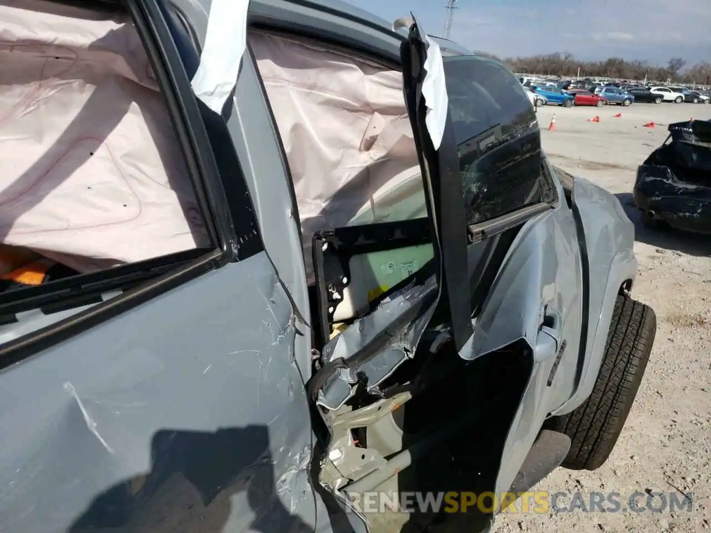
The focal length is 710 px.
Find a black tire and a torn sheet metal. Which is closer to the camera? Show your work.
Black tire: pixel (610, 388), depth ≈ 245.6 cm
Torn sheet metal: pixel (369, 338), depth ≈ 189.0 cm
Compare the depths: 189.0 < 245.6
Closer: torn sheet metal
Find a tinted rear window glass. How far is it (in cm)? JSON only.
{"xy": [493, 137], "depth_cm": 206.2}
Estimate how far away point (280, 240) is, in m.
1.67
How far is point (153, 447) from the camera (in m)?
1.41
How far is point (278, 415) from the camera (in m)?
1.58
